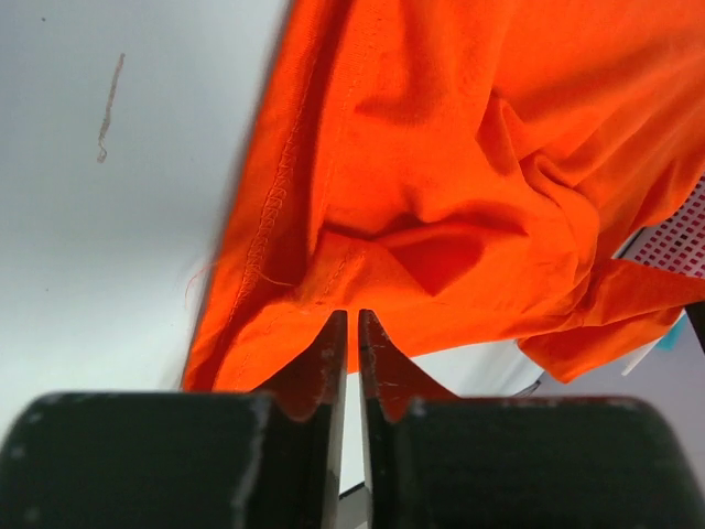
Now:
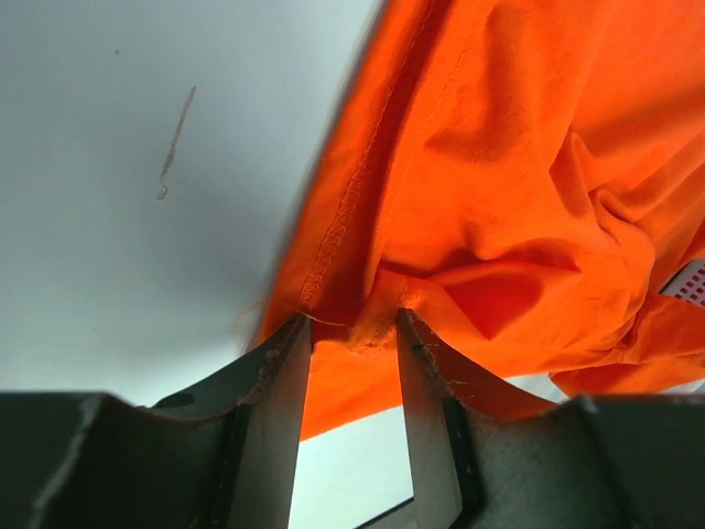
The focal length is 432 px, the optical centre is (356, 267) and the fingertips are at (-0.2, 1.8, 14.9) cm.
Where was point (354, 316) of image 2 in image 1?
[300, 275]
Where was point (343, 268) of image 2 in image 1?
[286, 229]
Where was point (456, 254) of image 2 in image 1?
[400, 217]
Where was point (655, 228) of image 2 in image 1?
[599, 194]
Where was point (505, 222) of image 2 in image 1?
[440, 184]
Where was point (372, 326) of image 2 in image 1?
[320, 285]
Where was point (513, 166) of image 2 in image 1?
[439, 129]
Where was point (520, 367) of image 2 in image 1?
[482, 333]
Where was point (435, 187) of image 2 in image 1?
[367, 151]
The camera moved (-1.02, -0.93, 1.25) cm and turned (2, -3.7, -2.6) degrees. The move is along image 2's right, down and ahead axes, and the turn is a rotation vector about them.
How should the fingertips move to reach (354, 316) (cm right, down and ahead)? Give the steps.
Match in image 1: (300, 275)
Lens distortion: small
With the camera's turn undone = (300, 275) rotated by (-2, 3.7, 2.6) degrees = (327, 288)
Parallax in y = 288 - 316 = -28 px
Pixels from centre = 288 - 267 = 21 px
Depth = (focal length · move down - pixels from centre · move ahead) / parallax = (432 · (-0.93) - 21 · 1.25) / (-28) = (-401.76 - 26.25) / (-28) = -428.01 / (-28) = 15.3 cm
Right of the camera = (x - centre x) · depth / focal length = (354 - 356) · 15.3 / 432 = -0.1 cm
Down from the camera = (y - centre y) · depth / focal length = (316 - 267) · 15.3 / 432 = 1.7 cm
From the fingertips = (right, down, depth) - fingertips = (-0.1, 1.7, 15.3) - (-0.2, 1.8, 14.9) = (0.1, -0.1, 0.4) cm
Between the fingers? yes
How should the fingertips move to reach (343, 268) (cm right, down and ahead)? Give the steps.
Match in image 1: (286, 229)
Lens distortion: small
With the camera's turn undone = (286, 229) rotated by (-2, 3.7, 2.6) degrees = (316, 242)
Parallax in x = 316 - 343 = -27 px
Pixels from centre = 316 - 356 = -40 px
Depth = (focal length · move right - pixels from centre · move ahead) / parallax = (432 · (-1.02) - (-40) · 1.25) / (-27) = (-440.64 - (-50)) / (-27) = -390.64 / (-27) = 14.5 cm
Right of the camera = (x - centre x) · depth / focal length = (343 - 356) · 14.5 / 432 = -0.4 cm
Down from the camera = (y - centre y) · depth / focal length = (268 - 267) · 14.5 / 432 = 0.0 cm
From the fingertips = (right, down, depth) - fingertips = (-0.4, 0.0, 14.5) - (-0.2, 1.8, 14.9) = (-0.2, -1.8, -0.4) cm
Between the fingers? maybe
